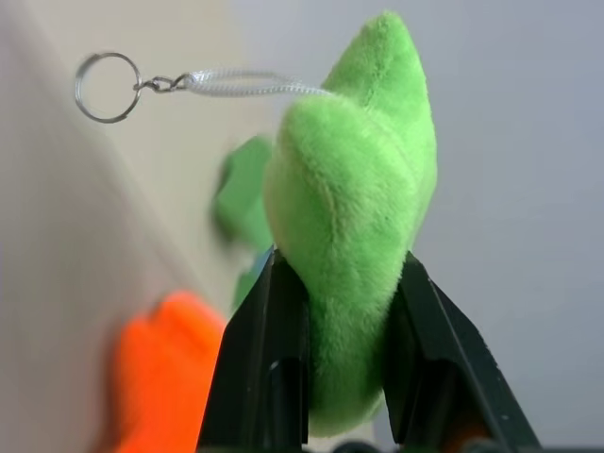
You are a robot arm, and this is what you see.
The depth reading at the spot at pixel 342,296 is 0.063 m.
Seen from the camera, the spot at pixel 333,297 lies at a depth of 0.063 m.
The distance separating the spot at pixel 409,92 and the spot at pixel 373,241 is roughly 0.035 m.
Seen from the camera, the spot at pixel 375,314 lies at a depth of 0.064 m.
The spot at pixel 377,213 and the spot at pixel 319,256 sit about 0.012 m from each other.
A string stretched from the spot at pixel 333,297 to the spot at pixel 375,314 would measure 0.008 m.
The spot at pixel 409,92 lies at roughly 0.076 m from the camera.
